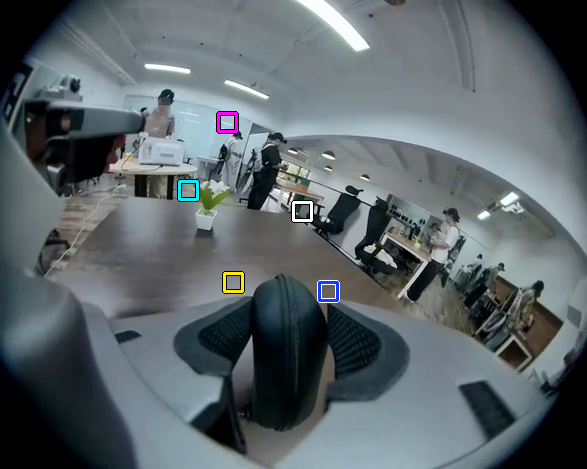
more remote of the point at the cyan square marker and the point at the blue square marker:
the point at the cyan square marker
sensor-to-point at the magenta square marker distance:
3.6 m
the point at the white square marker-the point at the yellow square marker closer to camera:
the point at the yellow square marker
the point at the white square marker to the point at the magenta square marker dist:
3.9 m
